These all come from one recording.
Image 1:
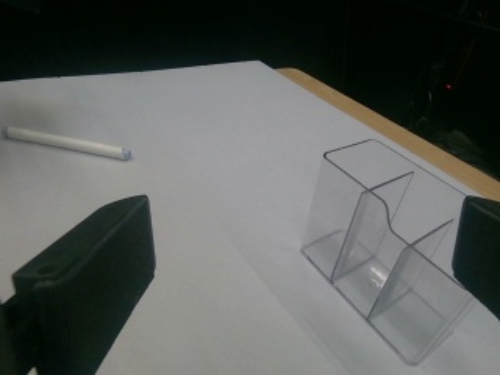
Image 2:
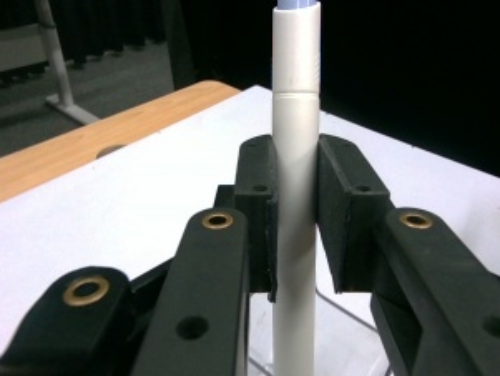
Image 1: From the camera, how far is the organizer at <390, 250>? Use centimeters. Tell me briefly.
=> Around 20.9 centimeters.
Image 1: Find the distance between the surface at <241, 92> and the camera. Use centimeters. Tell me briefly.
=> Depth: 58.2 centimeters.
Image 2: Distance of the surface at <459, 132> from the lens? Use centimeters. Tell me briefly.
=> Its depth is about 62.1 centimeters.
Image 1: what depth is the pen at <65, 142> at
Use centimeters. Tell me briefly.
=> 38.6 centimeters from the camera.
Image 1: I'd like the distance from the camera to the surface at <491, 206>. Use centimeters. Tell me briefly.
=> Around 8.1 centimeters.
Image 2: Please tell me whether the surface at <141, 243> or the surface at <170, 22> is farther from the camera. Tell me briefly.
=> The farther one is the surface at <170, 22>.
